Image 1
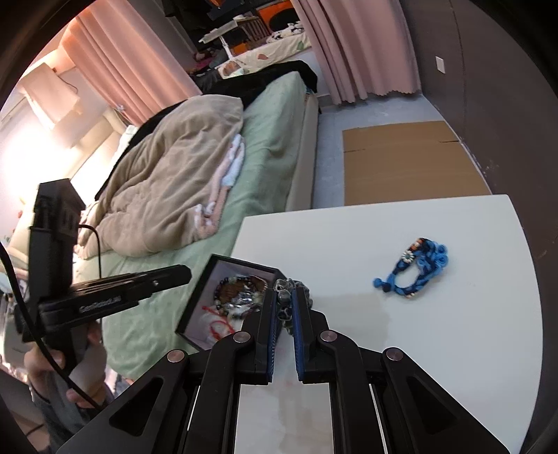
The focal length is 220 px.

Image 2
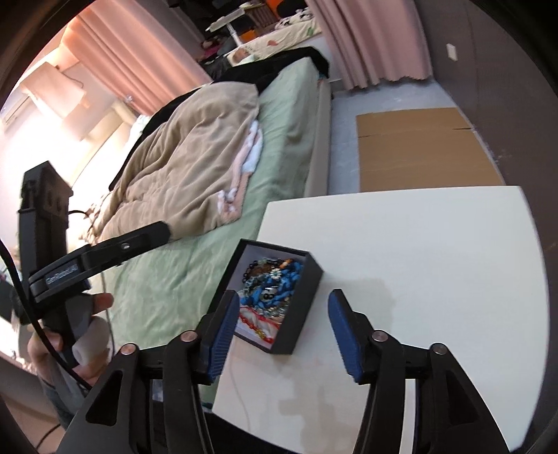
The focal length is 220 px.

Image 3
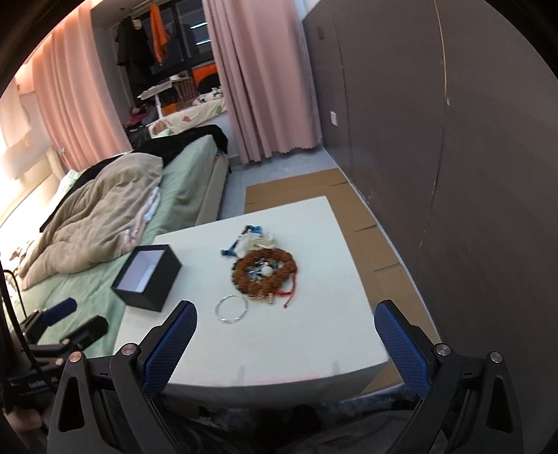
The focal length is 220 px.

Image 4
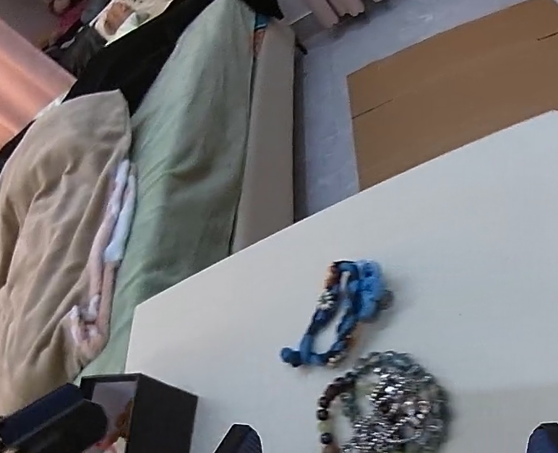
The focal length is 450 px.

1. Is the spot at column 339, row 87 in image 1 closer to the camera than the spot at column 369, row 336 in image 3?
No
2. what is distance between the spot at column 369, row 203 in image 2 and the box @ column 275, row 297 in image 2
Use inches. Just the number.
7
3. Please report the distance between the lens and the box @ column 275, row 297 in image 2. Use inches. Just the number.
10
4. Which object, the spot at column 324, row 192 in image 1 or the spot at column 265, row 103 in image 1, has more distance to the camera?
spot at column 324, row 192 in image 1
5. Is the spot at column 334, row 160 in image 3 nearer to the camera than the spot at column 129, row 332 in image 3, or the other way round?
spot at column 129, row 332 in image 3
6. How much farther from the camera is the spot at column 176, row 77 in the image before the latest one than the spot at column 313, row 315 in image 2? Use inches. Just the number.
52
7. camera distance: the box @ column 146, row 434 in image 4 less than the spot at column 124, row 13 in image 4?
Yes
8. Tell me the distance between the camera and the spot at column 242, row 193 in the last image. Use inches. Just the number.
32
